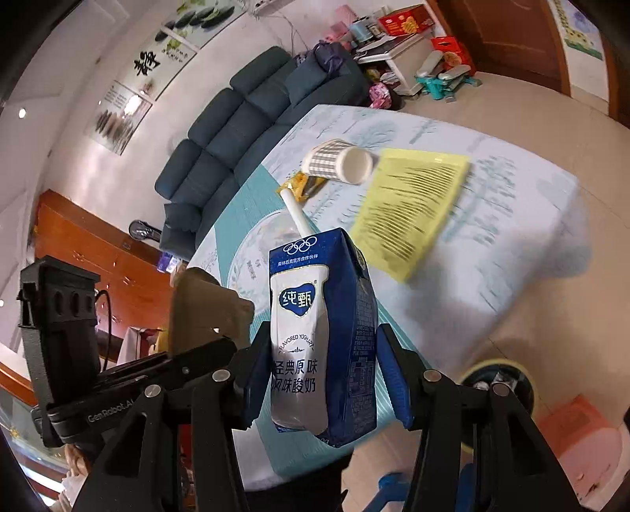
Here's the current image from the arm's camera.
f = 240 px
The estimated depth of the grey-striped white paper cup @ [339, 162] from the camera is 305 millimetres.
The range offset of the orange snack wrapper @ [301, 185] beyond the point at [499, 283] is 216 millimetres.
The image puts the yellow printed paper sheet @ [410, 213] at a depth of 233 millimetres.
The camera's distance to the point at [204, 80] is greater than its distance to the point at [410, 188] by 1296 millimetres.
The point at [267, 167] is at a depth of 594 millimetres.
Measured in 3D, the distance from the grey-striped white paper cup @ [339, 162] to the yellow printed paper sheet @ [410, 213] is 133 millimetres.
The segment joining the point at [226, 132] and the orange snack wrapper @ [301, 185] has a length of 1981 millimetres.
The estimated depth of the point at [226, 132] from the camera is 1800 millimetres.
